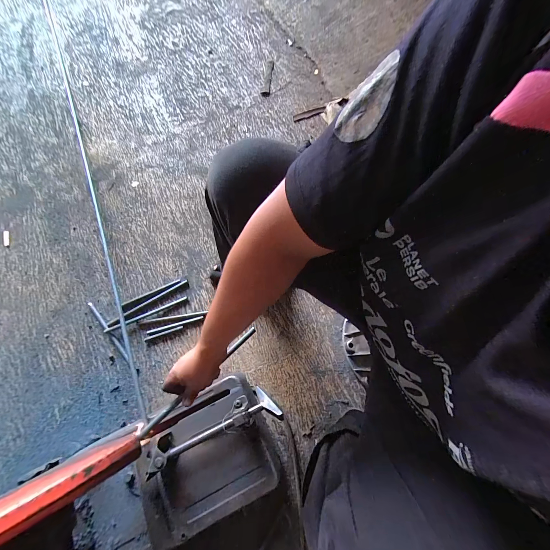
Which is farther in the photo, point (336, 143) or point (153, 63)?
point (153, 63)

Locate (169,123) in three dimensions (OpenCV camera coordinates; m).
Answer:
(-0.429, -0.616, 1.002)

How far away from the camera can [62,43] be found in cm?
119.3

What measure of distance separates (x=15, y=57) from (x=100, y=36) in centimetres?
39.7

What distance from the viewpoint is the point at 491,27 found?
106 millimetres

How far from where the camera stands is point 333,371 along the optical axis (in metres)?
0.668

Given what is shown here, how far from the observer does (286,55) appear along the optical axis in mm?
1108

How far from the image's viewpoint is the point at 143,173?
0.901 metres

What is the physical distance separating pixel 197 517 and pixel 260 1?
2.074 metres

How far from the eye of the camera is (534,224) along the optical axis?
11.1 cm

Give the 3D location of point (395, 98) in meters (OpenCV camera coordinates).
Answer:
(0.071, -0.103, 0.144)

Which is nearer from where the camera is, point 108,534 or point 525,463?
point 525,463

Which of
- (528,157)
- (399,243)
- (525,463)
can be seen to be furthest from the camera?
(399,243)

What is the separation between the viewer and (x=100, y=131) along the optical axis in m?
0.976

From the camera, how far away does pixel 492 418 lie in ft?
0.479

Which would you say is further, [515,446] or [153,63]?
[153,63]

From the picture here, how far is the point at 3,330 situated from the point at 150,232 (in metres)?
0.511

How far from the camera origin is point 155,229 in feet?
2.703

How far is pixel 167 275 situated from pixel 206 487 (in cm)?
55.4

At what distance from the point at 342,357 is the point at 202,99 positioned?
1.157 m

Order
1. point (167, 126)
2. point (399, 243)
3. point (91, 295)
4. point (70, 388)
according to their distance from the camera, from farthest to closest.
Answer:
1. point (167, 126)
2. point (91, 295)
3. point (70, 388)
4. point (399, 243)

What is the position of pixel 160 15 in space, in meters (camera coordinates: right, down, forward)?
(-0.623, -1.409, 1.336)

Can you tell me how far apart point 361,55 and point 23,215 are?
1430 mm
